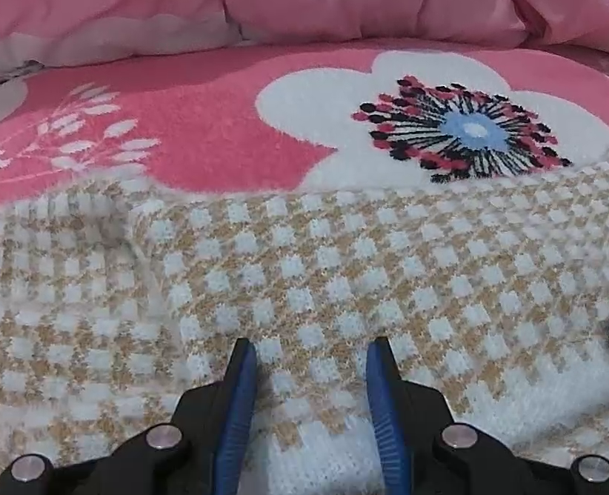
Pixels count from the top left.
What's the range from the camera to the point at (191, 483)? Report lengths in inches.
It's roughly 2.7 inches from the lens.
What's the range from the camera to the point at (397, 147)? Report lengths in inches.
It's roughly 9.8 inches from the lens.
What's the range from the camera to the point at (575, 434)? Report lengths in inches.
It's roughly 4.2 inches from the lens.
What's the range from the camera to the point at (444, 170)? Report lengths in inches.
It's roughly 9.3 inches from the lens.
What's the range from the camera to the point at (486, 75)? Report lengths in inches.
It's roughly 12.7 inches from the lens.
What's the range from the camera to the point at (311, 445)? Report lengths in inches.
It's roughly 4.0 inches from the lens.
